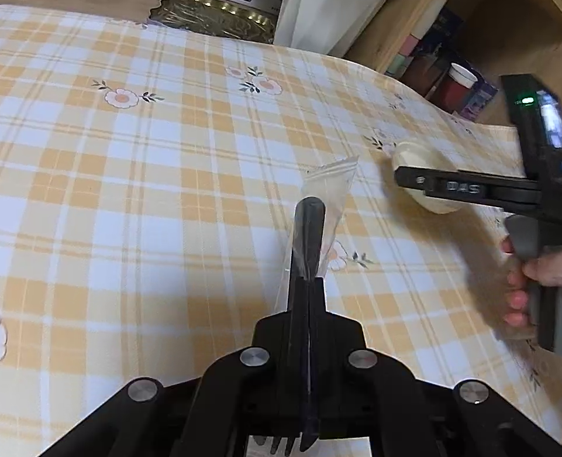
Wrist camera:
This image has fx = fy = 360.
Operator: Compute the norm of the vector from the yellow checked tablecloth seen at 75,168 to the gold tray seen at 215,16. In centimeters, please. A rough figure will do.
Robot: around 47 centimeters
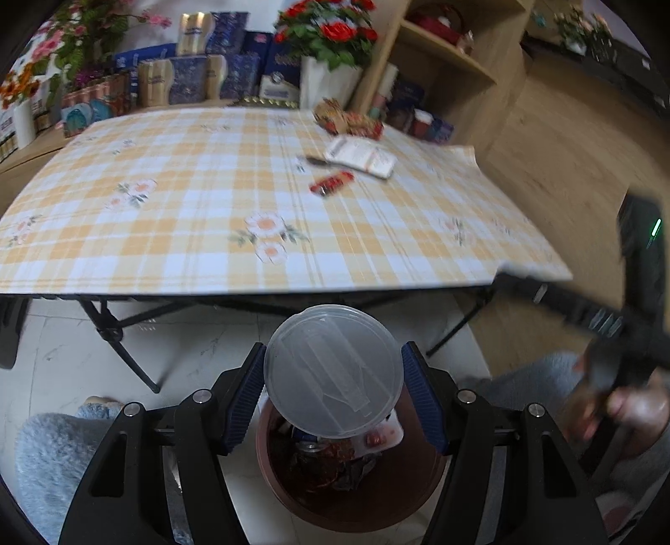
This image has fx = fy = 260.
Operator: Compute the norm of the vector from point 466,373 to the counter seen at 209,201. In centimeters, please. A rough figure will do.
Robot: around 90 centimeters
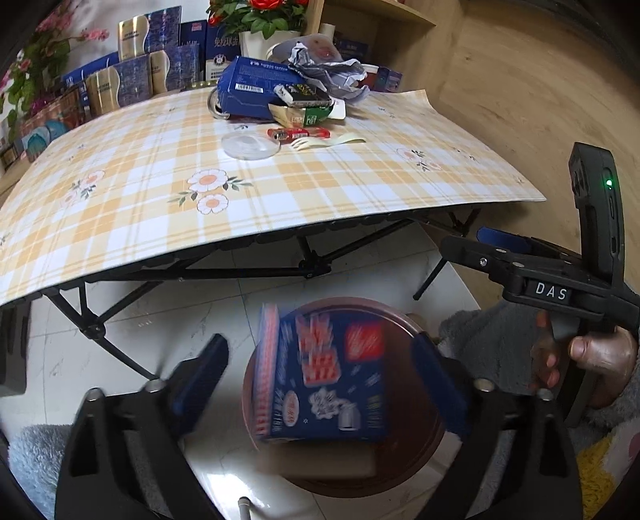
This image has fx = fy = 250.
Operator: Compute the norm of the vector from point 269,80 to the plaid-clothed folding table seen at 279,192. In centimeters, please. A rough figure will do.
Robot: around 22 centimeters
